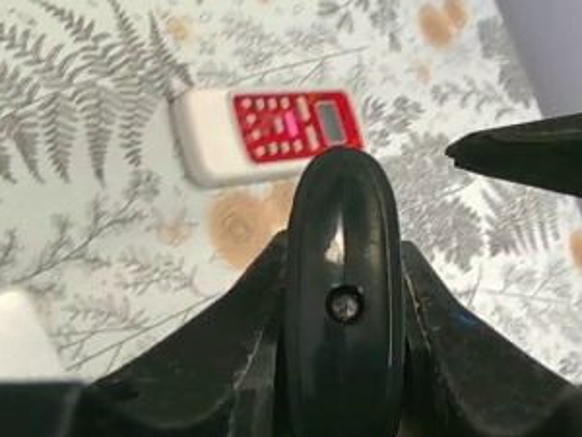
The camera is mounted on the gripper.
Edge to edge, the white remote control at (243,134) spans 54 millimeters.
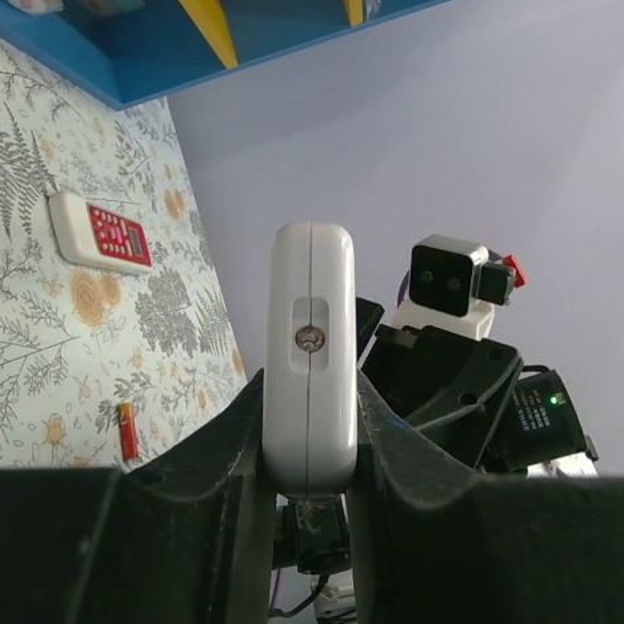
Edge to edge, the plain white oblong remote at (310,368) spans 17 millimeters.
